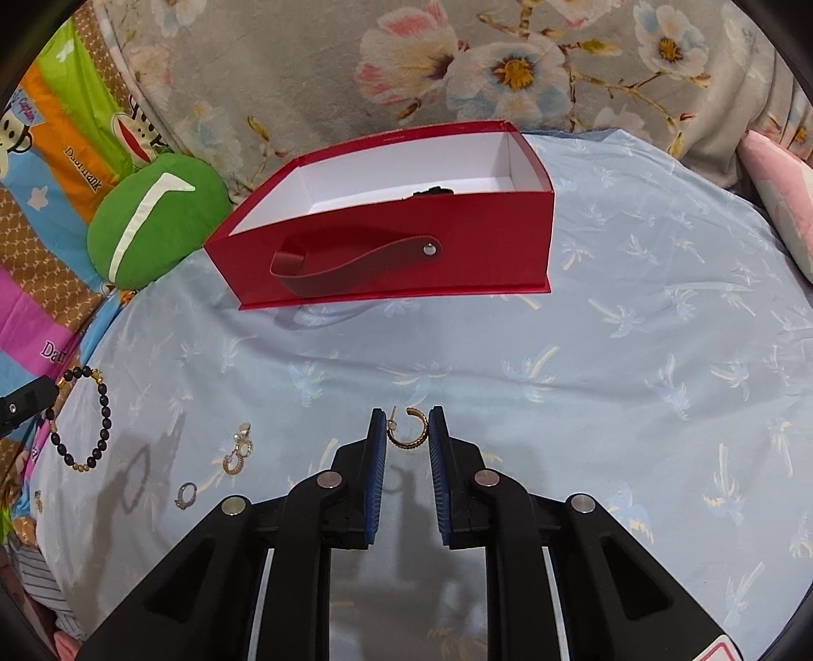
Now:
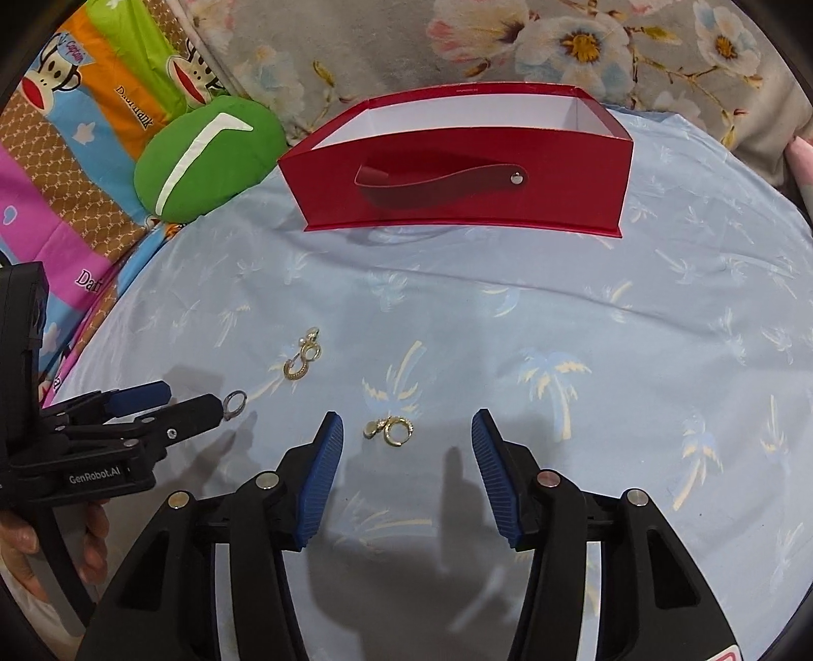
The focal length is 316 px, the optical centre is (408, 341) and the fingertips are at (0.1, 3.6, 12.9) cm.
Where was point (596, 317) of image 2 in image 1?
[511, 399]
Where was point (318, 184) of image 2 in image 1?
[242, 267]
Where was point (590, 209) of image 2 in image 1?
[514, 267]
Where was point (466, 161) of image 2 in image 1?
[381, 234]
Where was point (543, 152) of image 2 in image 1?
[456, 218]
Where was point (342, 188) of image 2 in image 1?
[265, 271]
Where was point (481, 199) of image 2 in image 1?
[398, 272]
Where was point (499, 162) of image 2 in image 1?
[411, 235]
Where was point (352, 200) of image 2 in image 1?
[275, 283]
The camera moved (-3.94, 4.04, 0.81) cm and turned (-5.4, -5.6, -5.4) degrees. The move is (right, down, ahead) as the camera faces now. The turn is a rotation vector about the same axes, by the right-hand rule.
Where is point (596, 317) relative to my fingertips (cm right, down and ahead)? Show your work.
Match in image 1: (511, 399)
Lens distortion: too large to triangulate
Estimated depth ≈ 17.5 cm
Right of the camera ≈ 12.0 cm
Down from the camera ≈ -1.5 cm
From the fingertips = (right, down, depth) − fingertips = (12.0, -1.5, 17.5) − (0.1, 3.6, 12.9) = (11.9, -5.1, 4.6) cm
Between the fingers? no
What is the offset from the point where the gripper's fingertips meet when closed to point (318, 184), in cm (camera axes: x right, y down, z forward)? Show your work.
Match in image 1: (242, 267)
Lens distortion: too large to triangulate
Estimated depth ≈ 27.7 cm
Right of the camera ≈ -9.0 cm
Down from the camera ≈ -15.7 cm
From the fingertips = (right, down, depth) − fingertips = (-9.0, -15.7, 27.7) − (0.1, 3.6, 12.9) = (-9.1, -19.3, 14.8) cm
Between the fingers? no
